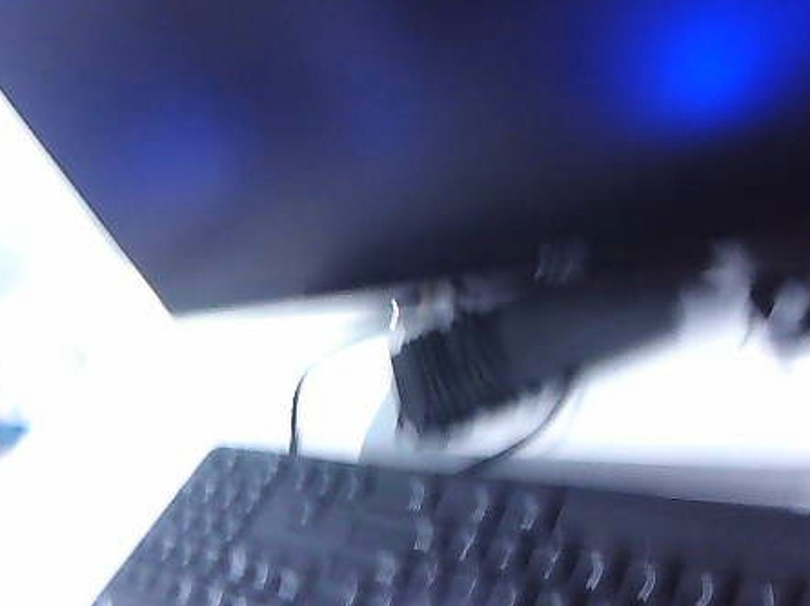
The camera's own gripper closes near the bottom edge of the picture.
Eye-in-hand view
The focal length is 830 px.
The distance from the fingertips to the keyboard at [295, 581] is 309 mm.
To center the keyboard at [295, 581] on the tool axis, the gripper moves 1 mm to the right and 243 mm down.
